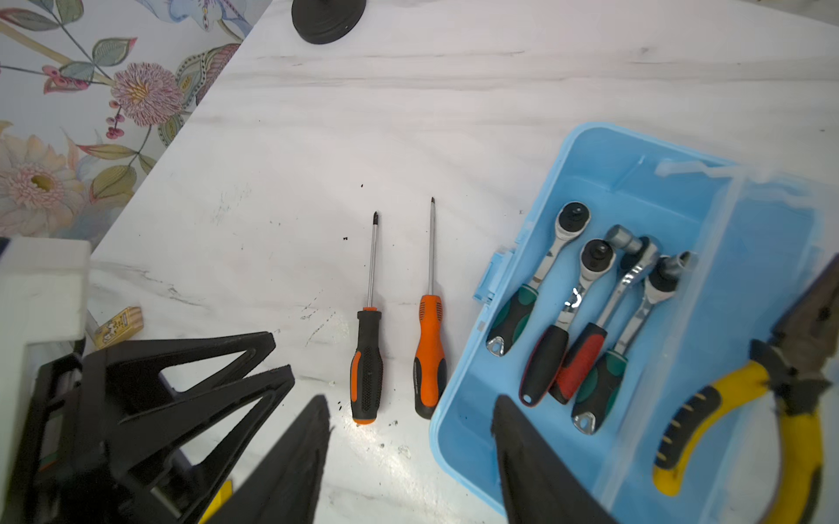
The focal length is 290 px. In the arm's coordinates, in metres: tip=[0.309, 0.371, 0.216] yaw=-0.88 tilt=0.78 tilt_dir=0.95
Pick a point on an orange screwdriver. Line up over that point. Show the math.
Orange screwdriver: pixel (429, 361)
Going straight down, the gripper lands at: (450, 371)
Offset right in the image: about -0.022 m
Offset up in the image: about 0.004 m
Image right, in the arm's axes = (cos(yaw), sin(yaw)) = (cos(-0.88), sin(-0.88)) = (0.637, -0.771)
Image up, in the arm's axes = (-sin(yaw), cos(yaw)) = (0.771, 0.637)
Move = offset right * image right + offset up * image up = -0.022 * (0.637, -0.771) + 0.004 * (0.771, 0.637) = (-0.011, 0.020) m
Goal = tip + move = (0.309, 0.371) + (-0.011, 0.020) = (0.298, 0.391) m
Length of the move = sqrt((-0.011)^2 + 0.020^2) = 0.023 m
Lined up already (within 0.02 m)? 0.023 >= 0.02, so no
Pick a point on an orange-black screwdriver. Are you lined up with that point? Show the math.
Orange-black screwdriver: pixel (365, 368)
Going straight down, the gripper lands at: (450, 371)
Offset right in the image: about -0.083 m
Offset up in the image: about -0.003 m
Image right, in the arm's axes = (cos(yaw), sin(yaw)) = (cos(-0.88), sin(-0.88)) = (0.637, -0.771)
Image up, in the arm's axes = (-sin(yaw), cos(yaw)) = (0.771, 0.637)
Move = offset right * image right + offset up * image up = -0.083 * (0.637, -0.771) + (-0.003) * (0.771, 0.637) = (-0.055, 0.062) m
Goal = tip + move = (0.309, 0.371) + (-0.055, 0.062) = (0.254, 0.433) m
Length of the move = sqrt((-0.055)^2 + 0.062^2) = 0.083 m
Lined up (within 0.02 m)? 0.083 >= 0.02, so no
